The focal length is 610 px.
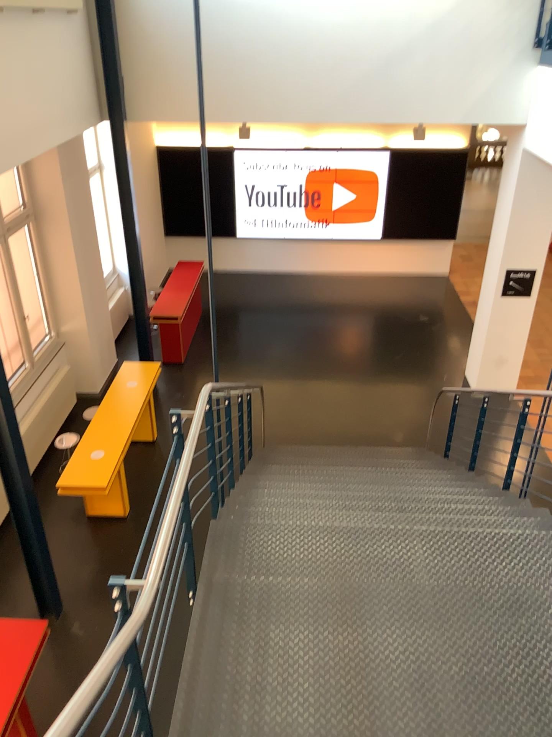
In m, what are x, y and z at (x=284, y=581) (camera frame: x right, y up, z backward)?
(0.05, -1.11, -3.06)

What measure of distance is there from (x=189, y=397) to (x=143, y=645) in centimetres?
100

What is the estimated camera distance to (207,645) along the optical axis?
275cm

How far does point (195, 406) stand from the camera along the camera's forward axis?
264cm

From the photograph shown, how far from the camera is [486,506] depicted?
4031 millimetres

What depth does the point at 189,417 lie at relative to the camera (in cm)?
260

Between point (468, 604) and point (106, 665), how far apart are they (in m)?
2.10

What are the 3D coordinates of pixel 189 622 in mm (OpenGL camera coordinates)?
(-394, -1209, -2824)

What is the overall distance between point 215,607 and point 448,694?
110 centimetres

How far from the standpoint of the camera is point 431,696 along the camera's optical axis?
254 cm

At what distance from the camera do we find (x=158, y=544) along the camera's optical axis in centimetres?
206

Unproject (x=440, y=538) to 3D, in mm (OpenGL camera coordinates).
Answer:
(901, -970, -3328)

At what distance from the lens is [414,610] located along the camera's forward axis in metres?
2.91

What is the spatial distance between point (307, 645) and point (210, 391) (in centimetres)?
123

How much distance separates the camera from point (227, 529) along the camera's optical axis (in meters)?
3.45

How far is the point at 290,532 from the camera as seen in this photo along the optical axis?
11.4 ft
